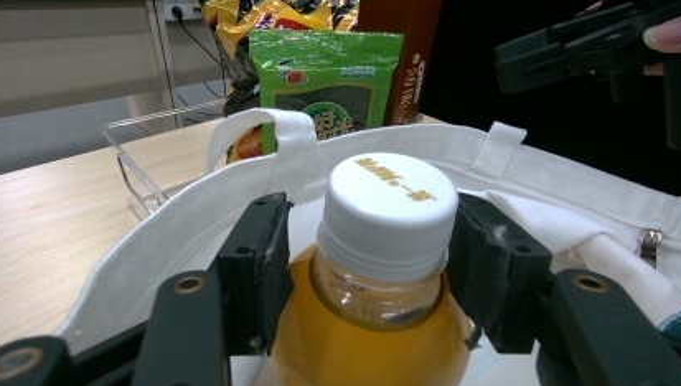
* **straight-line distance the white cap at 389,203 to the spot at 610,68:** 228 mm
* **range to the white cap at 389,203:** 67 mm
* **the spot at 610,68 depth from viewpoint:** 216 mm
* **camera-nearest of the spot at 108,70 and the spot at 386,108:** the spot at 386,108
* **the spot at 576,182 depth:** 250 mm
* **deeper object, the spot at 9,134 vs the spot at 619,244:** the spot at 9,134
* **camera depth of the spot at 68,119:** 1882 mm
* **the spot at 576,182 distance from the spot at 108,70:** 1542 mm
